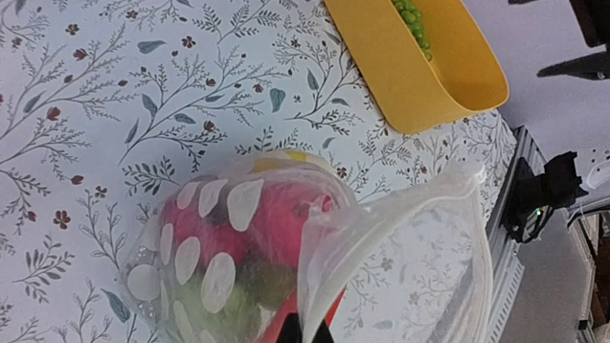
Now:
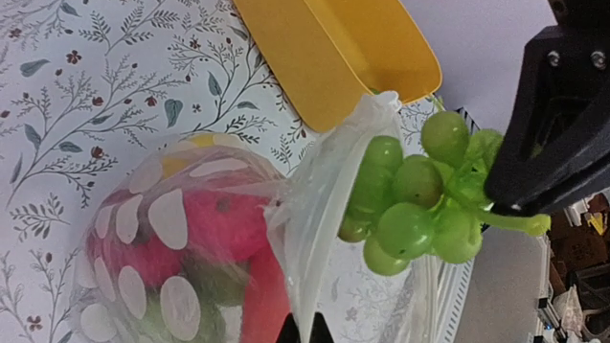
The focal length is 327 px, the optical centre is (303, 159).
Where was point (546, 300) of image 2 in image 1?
[586, 323]
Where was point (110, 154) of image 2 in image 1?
[221, 129]
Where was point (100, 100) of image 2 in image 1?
[212, 81]
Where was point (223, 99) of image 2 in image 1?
[320, 93]
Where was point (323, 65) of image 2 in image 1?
[410, 72]
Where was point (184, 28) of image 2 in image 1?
[285, 28]
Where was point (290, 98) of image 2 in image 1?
[376, 99]
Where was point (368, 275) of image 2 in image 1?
[431, 265]
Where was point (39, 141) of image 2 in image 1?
[156, 110]
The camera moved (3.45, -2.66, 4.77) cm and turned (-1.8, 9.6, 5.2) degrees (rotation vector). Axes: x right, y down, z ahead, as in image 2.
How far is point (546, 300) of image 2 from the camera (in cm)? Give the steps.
Same point in image 1: (586, 323)
Lens distortion: too large to triangulate
Depth by eye ~ 63.7 cm
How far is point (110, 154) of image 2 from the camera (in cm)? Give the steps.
Same point in image 1: (221, 129)
Lens distortion: too large to triangulate
Depth by eye ~ 26.4 cm
